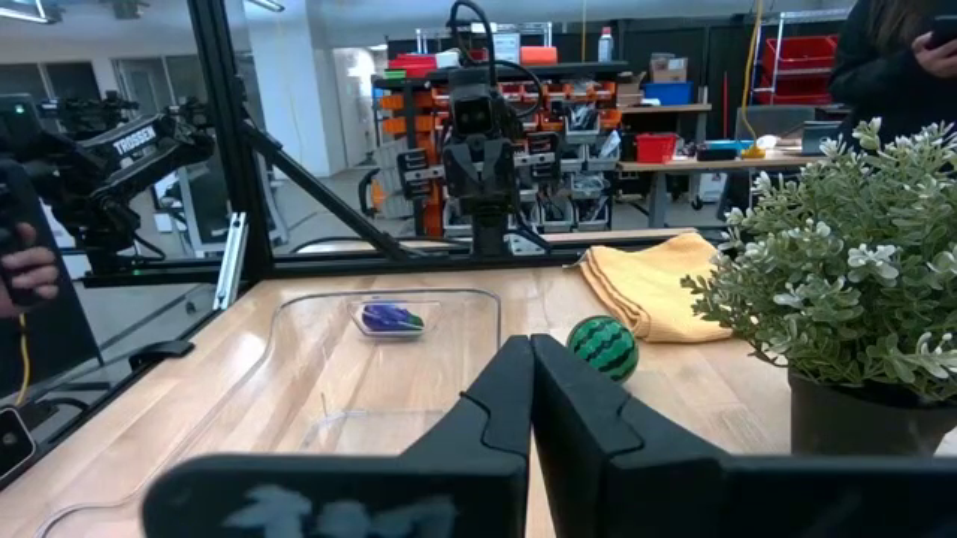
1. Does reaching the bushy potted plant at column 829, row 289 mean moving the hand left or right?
right
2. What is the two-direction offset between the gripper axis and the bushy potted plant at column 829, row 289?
right by 160 mm; down by 36 mm
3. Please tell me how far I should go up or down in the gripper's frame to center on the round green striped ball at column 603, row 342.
down by 143 mm
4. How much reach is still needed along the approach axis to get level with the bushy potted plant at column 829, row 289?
roughly 121 mm
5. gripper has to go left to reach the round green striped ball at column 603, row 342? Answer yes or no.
no
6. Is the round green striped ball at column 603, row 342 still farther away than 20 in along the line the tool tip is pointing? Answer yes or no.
no
